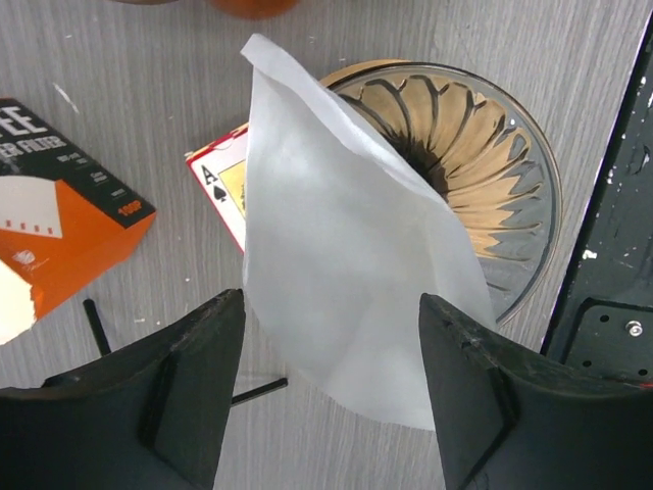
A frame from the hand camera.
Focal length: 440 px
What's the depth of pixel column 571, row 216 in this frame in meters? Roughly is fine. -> It's about 0.29 meters away.
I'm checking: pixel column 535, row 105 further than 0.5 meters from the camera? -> no
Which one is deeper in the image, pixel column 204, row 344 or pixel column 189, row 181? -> Pixel column 189, row 181 sits farther back.
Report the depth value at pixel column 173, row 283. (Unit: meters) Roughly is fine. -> I'd estimate 0.37 meters.
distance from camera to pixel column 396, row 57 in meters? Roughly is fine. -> About 0.28 meters from the camera.
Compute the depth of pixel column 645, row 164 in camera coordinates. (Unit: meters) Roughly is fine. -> 0.27 meters from the camera.
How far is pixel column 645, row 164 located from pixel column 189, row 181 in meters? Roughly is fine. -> Estimated: 0.31 meters.
